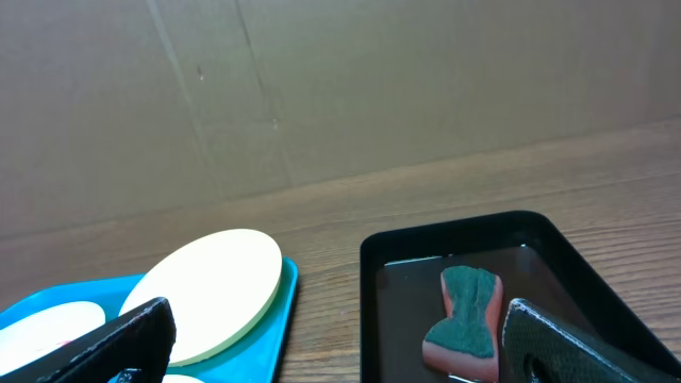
Q: For the part of the white plate at column 216, row 278 to be deleted by the crop, which half of the frame should be trimmed off, right or left?
A: Left.
Q: Gust hitting the sponge at column 460, row 342 on its centre-facing side: would it move right or left in the photo?
A: Right.
